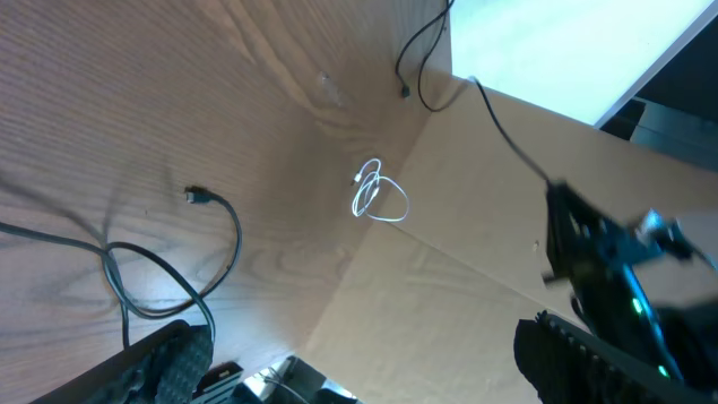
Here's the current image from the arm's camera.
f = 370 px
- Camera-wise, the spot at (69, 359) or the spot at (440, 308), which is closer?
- the spot at (69, 359)
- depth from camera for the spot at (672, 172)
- roughly 78.2 cm
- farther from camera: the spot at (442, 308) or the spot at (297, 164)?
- the spot at (442, 308)
